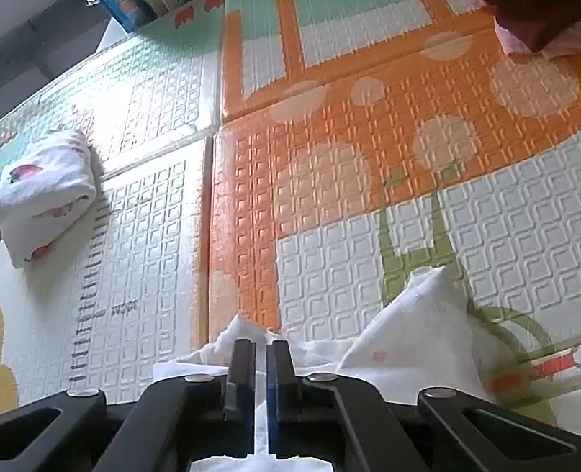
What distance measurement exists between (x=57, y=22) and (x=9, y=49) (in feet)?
0.67

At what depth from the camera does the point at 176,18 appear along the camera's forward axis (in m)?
0.69

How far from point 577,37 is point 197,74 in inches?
15.77

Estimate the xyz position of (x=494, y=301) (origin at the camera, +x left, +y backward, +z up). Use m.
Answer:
(-0.119, -0.295, -0.038)

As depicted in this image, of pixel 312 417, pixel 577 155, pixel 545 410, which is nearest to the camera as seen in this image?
pixel 312 417

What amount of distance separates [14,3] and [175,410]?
170.1 centimetres

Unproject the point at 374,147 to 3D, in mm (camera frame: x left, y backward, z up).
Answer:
(-63, -395, 66)

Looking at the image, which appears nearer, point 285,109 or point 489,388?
point 489,388

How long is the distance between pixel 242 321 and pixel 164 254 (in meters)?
0.13

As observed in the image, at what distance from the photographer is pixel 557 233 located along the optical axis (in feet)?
0.97

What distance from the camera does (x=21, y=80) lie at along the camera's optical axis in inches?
62.21

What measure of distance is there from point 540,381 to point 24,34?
168.5 cm

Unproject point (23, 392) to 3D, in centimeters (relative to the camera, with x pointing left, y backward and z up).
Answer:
(23.5, -42.1, -14.1)

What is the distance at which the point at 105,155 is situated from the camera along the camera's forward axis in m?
0.58

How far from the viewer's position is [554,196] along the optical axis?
0.31m

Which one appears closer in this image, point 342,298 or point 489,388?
point 489,388

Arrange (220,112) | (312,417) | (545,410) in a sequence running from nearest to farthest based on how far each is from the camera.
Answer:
(312,417), (545,410), (220,112)

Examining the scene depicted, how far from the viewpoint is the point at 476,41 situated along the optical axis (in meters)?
0.41

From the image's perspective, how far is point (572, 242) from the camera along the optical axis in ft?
0.95

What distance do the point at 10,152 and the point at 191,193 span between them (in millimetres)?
458

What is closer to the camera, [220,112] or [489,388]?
[489,388]

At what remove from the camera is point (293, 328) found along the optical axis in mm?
344

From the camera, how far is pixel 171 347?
0.38 metres
